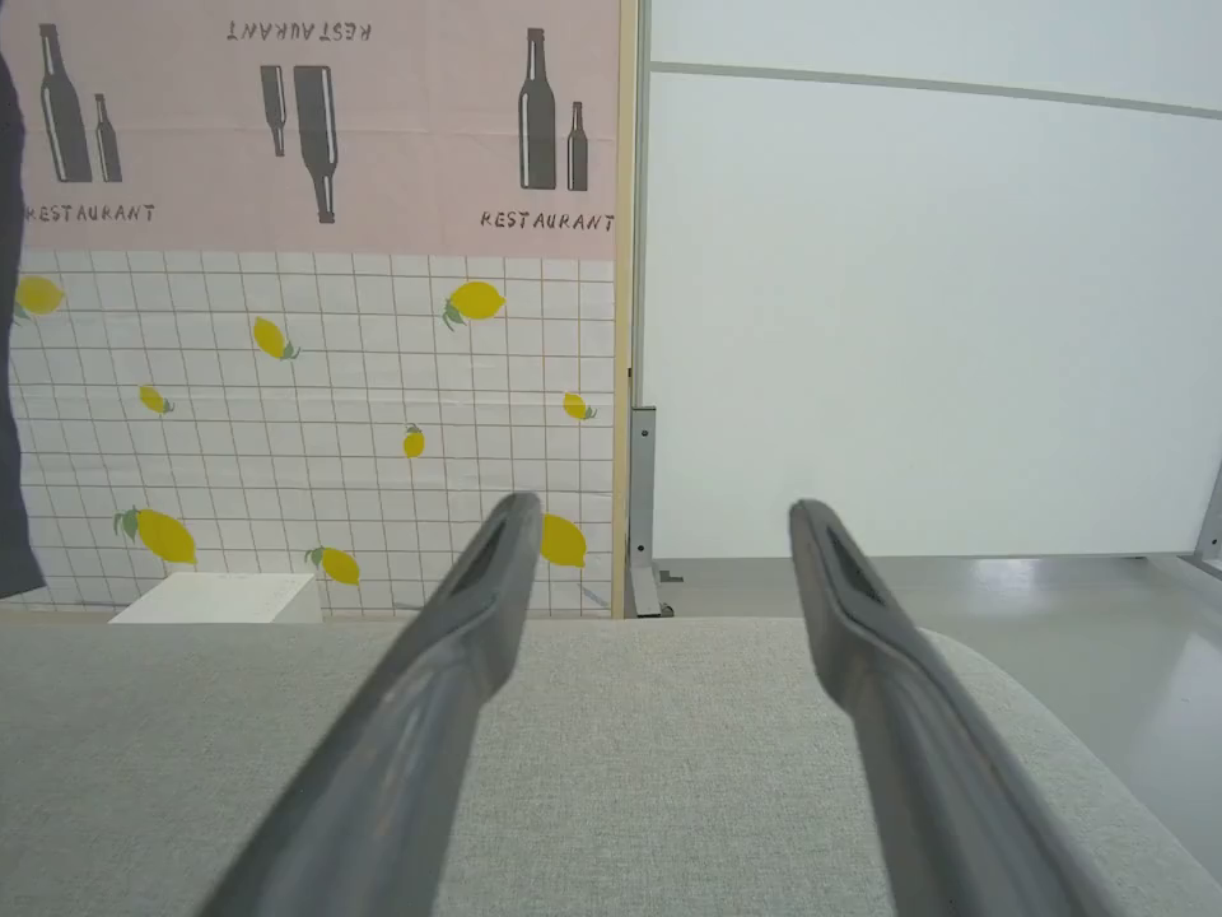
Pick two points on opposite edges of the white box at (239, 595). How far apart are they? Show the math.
Physical size ≈ 23.7 cm
Edge pixels: (143, 595), (318, 595)
Size in pixels = 318 - 143 = 175 px
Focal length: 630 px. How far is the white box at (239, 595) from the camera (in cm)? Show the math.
Depth = focal length × physical size / size in pixels = 630 × 23.7 / 175 = 85.3 cm
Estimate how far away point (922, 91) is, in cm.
95.1
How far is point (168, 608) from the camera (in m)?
0.847
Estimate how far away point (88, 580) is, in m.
0.940
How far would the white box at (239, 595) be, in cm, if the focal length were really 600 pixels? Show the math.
Depth = focal length × physical size / size in pixels = 600 × 23.7 / 175 = 81.3 cm
